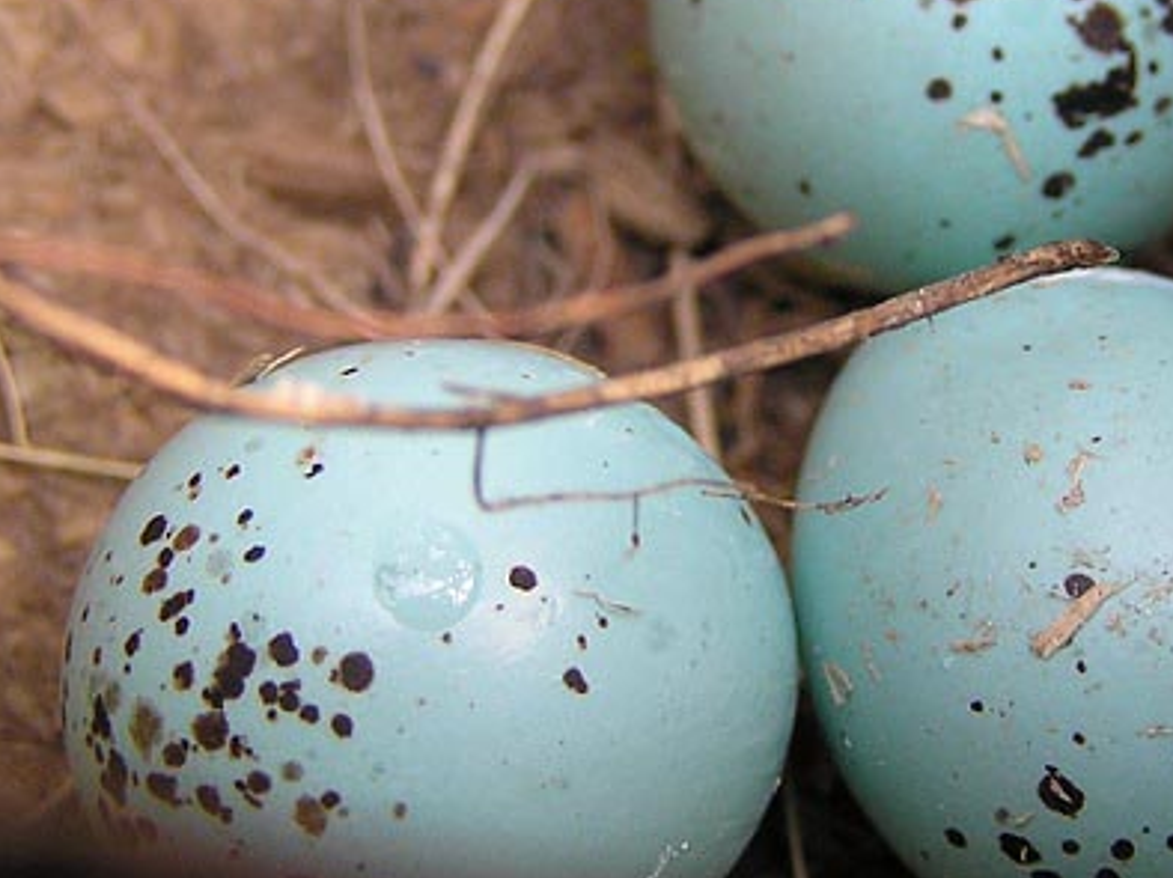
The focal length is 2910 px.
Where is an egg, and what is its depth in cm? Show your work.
Pixel: (439, 665)
Endpoints: (69, 635), (796, 689)
Size in the image = sqrt((796 - 69)^2 + (689 - 635)^2) = 729 px
True size: about 2.1 cm
Distance from the camera = focal length * true size / size in the image = 2910 * 2.1 / 729 = 8.4 cm
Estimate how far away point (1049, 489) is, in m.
0.09
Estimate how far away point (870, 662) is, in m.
0.09
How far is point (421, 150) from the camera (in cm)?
11.4
